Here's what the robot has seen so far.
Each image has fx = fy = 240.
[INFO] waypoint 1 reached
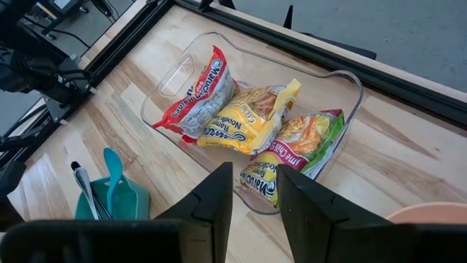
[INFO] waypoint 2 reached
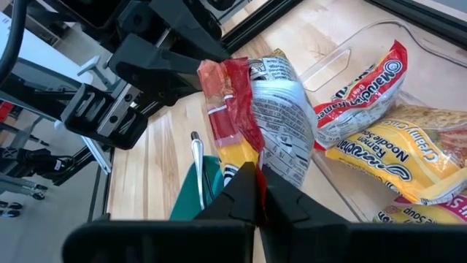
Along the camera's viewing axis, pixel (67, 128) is 157 millimeters out.
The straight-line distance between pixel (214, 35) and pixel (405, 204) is 242 millimeters.
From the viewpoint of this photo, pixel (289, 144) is 125 millimeters away.
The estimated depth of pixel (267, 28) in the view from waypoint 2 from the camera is 594 millimeters.
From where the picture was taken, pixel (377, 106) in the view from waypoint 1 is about 318 millimeters away.
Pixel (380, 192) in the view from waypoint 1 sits 275 millimeters from the camera.
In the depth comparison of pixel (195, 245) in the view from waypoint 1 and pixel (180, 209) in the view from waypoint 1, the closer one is pixel (195, 245) in the view from waypoint 1.
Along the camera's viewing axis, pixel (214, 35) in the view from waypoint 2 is 193 millimeters out.
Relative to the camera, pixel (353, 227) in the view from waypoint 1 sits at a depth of 53 millimeters.
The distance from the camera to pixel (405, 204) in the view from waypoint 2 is 233 millimeters.
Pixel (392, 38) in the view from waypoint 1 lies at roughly 1278 millimeters from the camera.
